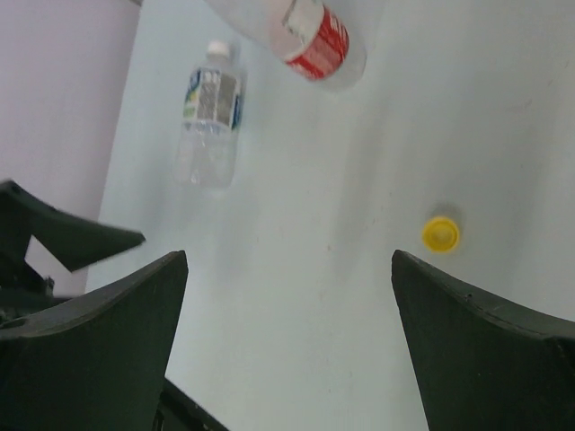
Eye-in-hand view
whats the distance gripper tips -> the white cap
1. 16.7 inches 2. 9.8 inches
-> 1
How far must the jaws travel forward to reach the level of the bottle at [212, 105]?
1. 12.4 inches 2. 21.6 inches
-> 1
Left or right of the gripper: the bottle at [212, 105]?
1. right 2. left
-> 2
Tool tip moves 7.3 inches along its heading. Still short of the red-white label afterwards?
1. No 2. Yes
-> 2
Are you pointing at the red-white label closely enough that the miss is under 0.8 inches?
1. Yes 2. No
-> 2
